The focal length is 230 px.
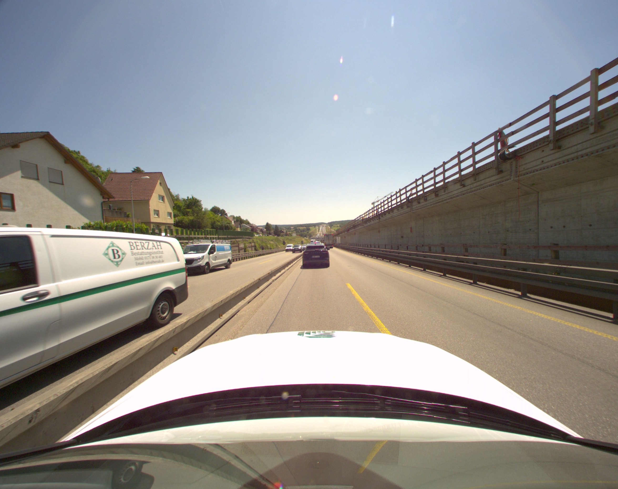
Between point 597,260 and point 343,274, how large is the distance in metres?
8.75

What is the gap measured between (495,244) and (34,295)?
520 inches

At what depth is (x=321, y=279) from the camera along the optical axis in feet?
32.0

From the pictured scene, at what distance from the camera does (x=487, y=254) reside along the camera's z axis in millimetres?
10439

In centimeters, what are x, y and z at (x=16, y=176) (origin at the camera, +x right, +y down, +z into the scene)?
(-2343, -515, 1823)

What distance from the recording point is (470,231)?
13.7m

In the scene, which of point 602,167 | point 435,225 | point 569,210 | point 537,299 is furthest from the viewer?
point 435,225

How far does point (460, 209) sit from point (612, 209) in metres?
7.36

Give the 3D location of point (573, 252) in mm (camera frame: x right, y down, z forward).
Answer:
(9259, 333, 8218)

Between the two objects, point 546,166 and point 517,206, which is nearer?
point 546,166

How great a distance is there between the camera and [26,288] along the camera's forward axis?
251 centimetres

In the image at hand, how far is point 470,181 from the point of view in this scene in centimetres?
1193

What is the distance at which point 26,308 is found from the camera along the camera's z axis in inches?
96.2

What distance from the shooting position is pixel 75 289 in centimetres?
294

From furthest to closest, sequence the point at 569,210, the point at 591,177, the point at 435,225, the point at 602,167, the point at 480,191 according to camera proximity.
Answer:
the point at 435,225 → the point at 480,191 → the point at 569,210 → the point at 591,177 → the point at 602,167

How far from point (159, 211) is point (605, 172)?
47937 millimetres

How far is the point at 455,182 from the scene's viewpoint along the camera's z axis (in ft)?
42.8

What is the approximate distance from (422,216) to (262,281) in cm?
1582

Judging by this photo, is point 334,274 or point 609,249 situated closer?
point 609,249

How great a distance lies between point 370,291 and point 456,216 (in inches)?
443

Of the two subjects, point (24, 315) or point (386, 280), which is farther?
point (386, 280)

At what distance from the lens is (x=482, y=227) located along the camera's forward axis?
498 inches

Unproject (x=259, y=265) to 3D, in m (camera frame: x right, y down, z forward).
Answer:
(-4.65, 1.88, 20.05)
